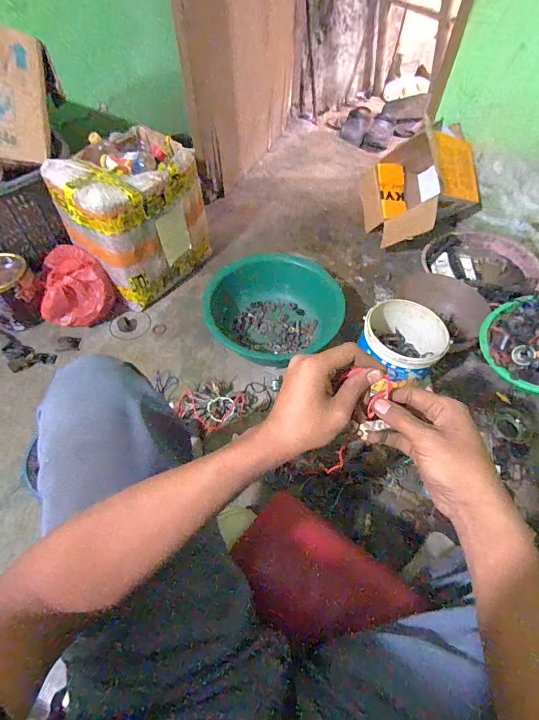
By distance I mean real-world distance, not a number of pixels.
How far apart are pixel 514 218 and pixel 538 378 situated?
63.7 centimetres

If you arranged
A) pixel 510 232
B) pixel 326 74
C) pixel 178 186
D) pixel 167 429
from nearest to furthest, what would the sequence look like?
pixel 167 429
pixel 178 186
pixel 510 232
pixel 326 74

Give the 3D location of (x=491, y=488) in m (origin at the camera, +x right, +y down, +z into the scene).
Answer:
(0.183, 0.106, 0.310)

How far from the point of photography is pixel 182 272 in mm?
1116

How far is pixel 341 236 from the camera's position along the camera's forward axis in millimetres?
1300

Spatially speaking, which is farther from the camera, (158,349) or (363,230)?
(363,230)

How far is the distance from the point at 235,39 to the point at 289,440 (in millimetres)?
1316

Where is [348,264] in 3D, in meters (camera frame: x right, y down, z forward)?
(0.249, -0.304, 1.190)

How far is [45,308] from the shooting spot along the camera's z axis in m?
1.00

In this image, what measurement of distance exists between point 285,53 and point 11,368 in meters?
1.46

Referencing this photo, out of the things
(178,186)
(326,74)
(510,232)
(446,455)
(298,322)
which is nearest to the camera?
(446,455)

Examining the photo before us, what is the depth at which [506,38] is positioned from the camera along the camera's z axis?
0.99 m

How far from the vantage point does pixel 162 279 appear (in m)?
1.07

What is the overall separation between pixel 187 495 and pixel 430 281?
95.2 centimetres

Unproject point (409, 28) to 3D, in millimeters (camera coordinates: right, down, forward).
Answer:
(690, -1638, 1858)

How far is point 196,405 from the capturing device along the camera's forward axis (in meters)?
0.89

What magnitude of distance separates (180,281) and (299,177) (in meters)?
0.70

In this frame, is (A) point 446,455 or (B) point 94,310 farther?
(B) point 94,310

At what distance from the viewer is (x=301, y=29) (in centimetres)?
147.2

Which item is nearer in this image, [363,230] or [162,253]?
[162,253]

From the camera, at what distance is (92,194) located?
0.81 metres

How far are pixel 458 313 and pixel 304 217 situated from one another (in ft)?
2.10

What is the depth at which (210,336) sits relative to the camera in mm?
1018
